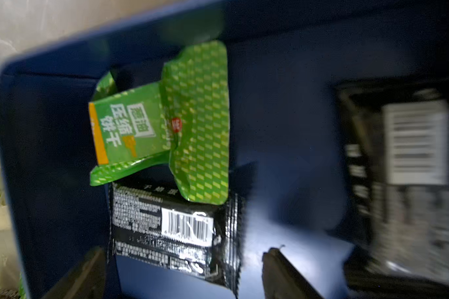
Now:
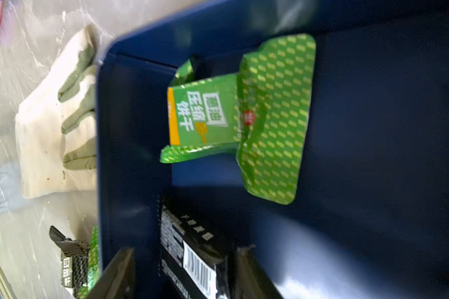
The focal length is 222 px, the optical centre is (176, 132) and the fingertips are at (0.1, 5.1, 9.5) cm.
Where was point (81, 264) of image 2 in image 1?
out of view
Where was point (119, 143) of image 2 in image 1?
[35, 172]
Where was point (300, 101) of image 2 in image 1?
[220, 103]
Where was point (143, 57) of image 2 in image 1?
[53, 72]
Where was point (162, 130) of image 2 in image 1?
[88, 149]
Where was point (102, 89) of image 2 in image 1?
out of view
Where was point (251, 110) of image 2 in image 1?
[177, 117]
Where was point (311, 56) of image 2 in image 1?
[224, 61]
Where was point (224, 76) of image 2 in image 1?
[147, 86]
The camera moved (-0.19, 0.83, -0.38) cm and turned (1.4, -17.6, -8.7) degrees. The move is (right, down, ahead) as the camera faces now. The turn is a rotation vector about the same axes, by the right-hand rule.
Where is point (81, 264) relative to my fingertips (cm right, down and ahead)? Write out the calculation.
Same point in image 1: out of view, so can't triangulate
Estimated depth ~ 22.9 cm
Right of the camera ~ -9.9 cm
Down from the camera ~ 12.7 cm
Offset = (right, down, depth) - fingertips = (-9.9, 12.7, 22.9) - (0.1, 5.1, 9.5) = (-10.0, 7.6, 13.4) cm
Would the fingertips close on that exact spot? no
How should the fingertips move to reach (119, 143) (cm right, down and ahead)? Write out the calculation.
Same point in image 1: (35, 172)
Lens distortion: small
Without the rotation = (35, 172) rotated by (-1.4, 17.6, 8.7) degrees = (113, 158)
Parallax in y = 158 - 143 = 15 px
Pixels from centre = 158 - 132 = 26 px
Depth = (focal length * move down - pixels from centre * move ahead) / parallax = (222 * 0.83 - 26 * (-0.38)) / 15 = (184.26 - (-9.88)) / 15 = 194.14 / 15 = 12.9 cm
Right of the camera = (x - centre x) * depth / focal length = (119 - 176) * 12.9 / 222 = -3.3 cm
Down from the camera = (y - centre y) * depth / focal length = (143 - 132) * 12.9 / 222 = 0.6 cm
Offset = (right, down, depth) - fingertips = (-3.3, 0.6, 12.9) - (0.1, 5.1, 9.5) = (-3.4, -4.5, 3.4) cm
Would the fingertips close on that exact spot? no
